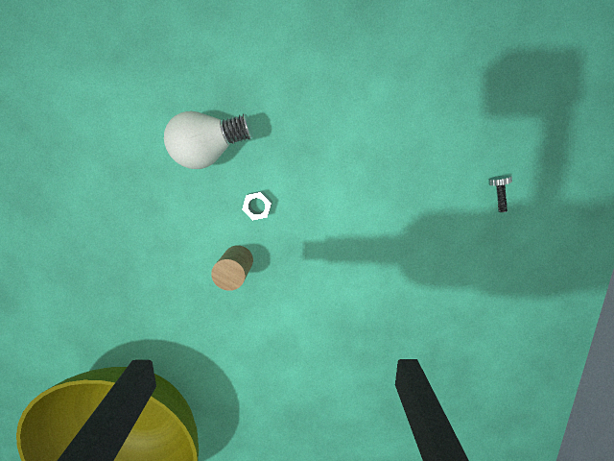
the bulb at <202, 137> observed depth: 19.3 centimeters.
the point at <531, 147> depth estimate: 22.4 centimeters.
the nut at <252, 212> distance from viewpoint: 23.2 centimeters.
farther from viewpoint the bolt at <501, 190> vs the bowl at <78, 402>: The bowl.
